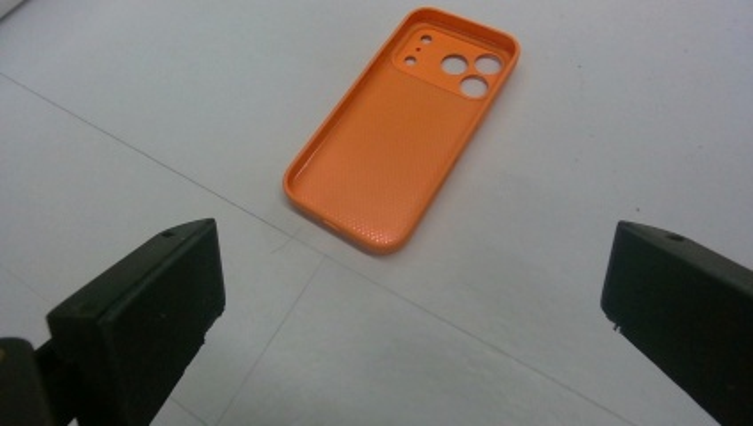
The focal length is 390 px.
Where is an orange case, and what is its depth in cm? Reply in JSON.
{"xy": [370, 169], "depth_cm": 21.5}
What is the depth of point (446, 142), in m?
0.218
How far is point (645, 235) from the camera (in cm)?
8.0
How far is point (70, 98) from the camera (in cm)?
25.9
